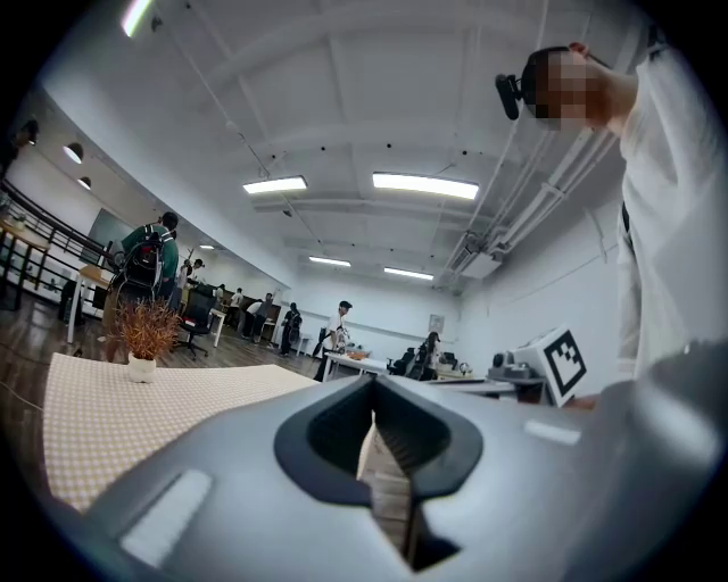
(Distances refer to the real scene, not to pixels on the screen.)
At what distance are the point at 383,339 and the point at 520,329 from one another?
3395 mm

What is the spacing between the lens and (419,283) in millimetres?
5064

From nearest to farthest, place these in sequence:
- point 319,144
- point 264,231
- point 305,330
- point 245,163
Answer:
point 319,144 → point 245,163 → point 264,231 → point 305,330

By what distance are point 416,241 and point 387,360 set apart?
3288 millimetres

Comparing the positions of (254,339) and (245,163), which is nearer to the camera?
(245,163)

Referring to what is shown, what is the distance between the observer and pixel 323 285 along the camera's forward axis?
205.52 inches

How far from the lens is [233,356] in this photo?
268.6 centimetres

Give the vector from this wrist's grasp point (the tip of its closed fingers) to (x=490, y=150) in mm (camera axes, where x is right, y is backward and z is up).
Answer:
(1582, -1447, 1871)

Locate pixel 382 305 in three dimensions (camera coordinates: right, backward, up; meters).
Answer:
(0.440, -4.996, -0.429)

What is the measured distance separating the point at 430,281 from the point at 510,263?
2302mm

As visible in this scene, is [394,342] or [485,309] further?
[394,342]

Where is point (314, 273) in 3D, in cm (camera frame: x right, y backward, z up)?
(-170.6, -534.0, 55.5)

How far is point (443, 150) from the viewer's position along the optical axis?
5.947 ft

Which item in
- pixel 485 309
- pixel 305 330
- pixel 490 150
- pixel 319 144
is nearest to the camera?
pixel 490 150

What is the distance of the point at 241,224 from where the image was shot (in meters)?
3.26

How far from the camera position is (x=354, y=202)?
9.602ft

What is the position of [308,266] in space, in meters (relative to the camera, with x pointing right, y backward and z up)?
(-1.931, -5.423, 0.792)

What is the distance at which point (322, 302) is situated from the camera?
200.40 inches

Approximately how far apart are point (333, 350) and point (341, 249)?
2974mm

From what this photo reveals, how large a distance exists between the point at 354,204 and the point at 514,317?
11.144 ft

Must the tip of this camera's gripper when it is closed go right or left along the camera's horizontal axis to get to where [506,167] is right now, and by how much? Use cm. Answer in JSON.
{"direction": "right", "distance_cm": 192.0}

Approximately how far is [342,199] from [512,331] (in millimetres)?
3699

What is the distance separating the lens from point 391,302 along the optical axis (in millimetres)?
5000

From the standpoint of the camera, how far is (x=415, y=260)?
429.6cm

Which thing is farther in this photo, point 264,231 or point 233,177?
point 264,231

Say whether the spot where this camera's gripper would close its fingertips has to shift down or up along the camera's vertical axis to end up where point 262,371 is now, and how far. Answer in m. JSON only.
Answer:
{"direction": "down", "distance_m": 0.432}

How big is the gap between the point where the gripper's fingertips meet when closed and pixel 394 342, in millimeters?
4917
